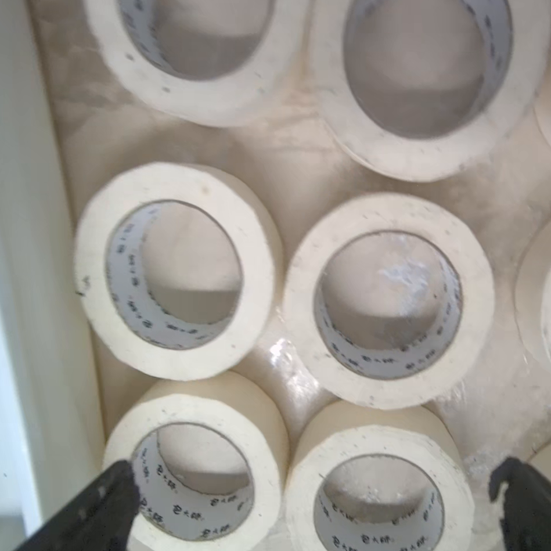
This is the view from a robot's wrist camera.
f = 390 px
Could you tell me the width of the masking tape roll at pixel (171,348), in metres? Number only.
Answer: 0.119
